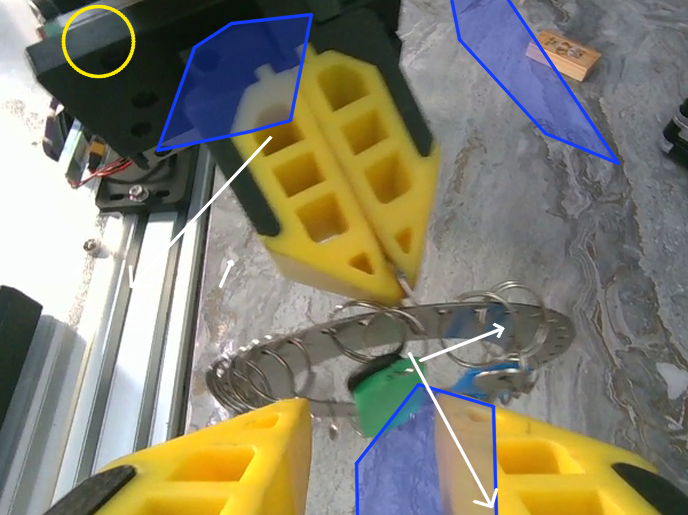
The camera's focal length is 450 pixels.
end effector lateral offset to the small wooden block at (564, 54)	180 mm to the right
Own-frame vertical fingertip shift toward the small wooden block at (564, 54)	Up
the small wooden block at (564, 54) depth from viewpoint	406 mm
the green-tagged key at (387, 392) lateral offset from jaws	4 mm to the right
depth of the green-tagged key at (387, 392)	123 mm
